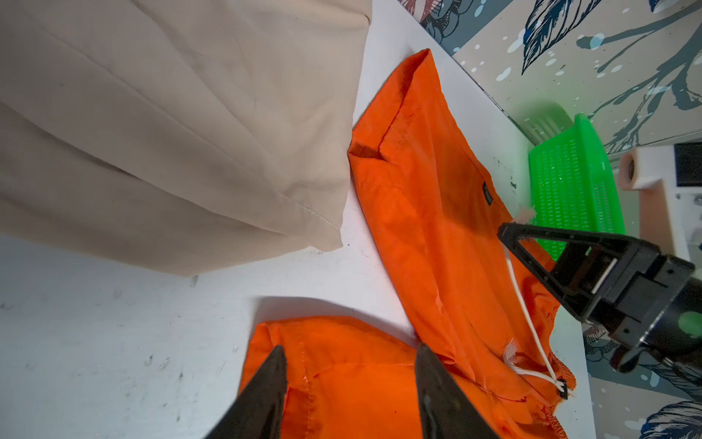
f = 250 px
Which is farther away in this picture, pixel 162,246 or pixel 219,79?
Options: pixel 162,246 | pixel 219,79

pixel 219,79

Which is farther away in this picture, pixel 235,141 or pixel 455,286?
Options: pixel 235,141 | pixel 455,286

pixel 455,286

Which is farther away in this picture, pixel 204,257 or pixel 336,230?
Options: pixel 336,230 | pixel 204,257

pixel 336,230

How far does pixel 419,36 lie from the point of view of this shot?
Options: 10 inches | 14 inches

14 inches

How far from pixel 204,257 is pixel 419,36?
Options: 7 inches | 3 inches | 15 inches

15 inches

Estimate how far pixel 162,246 lies from pixel 455,286 in the physical scene.
Options: 7 inches | 5 inches | 16 inches | 10 inches

10 inches

